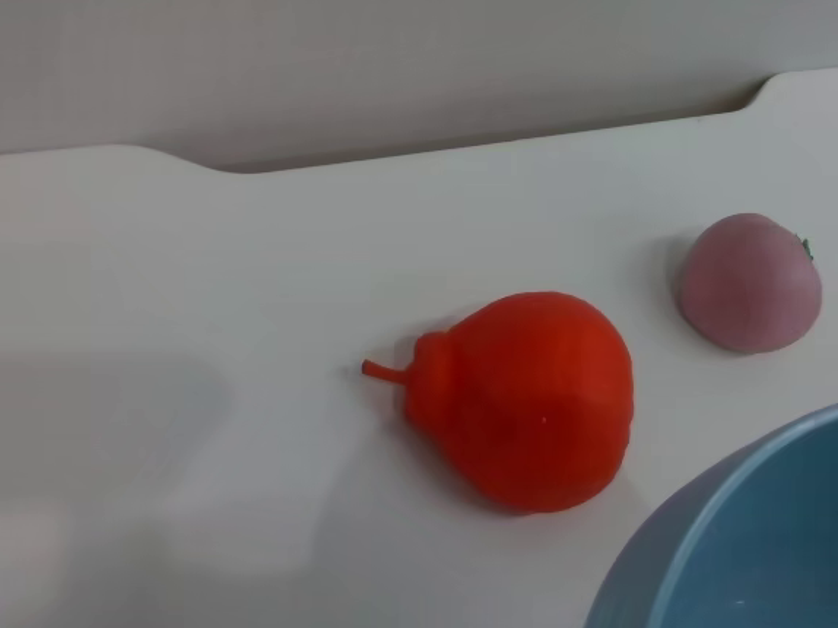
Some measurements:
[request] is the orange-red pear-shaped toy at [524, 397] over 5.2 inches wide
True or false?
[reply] False
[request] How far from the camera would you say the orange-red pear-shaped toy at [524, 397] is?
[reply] Roughly 0.318 metres
